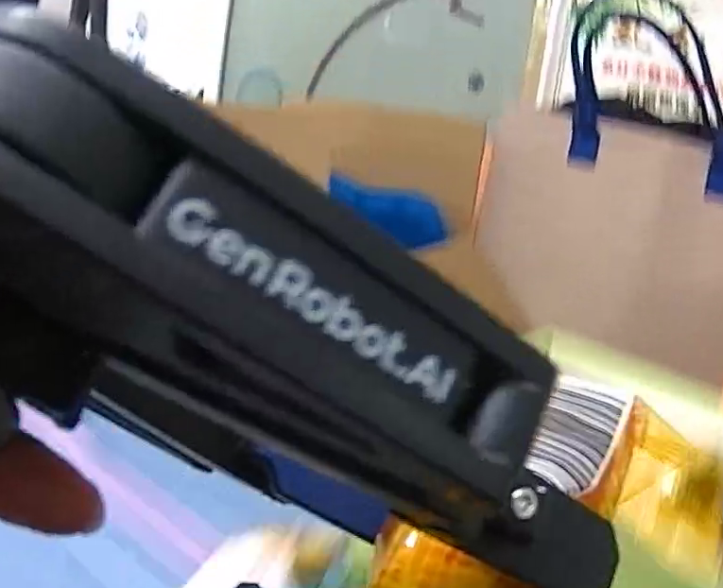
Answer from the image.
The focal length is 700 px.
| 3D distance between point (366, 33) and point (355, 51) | 0.04 metres. |
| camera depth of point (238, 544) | 0.28 metres. |
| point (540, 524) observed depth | 0.10 metres. |
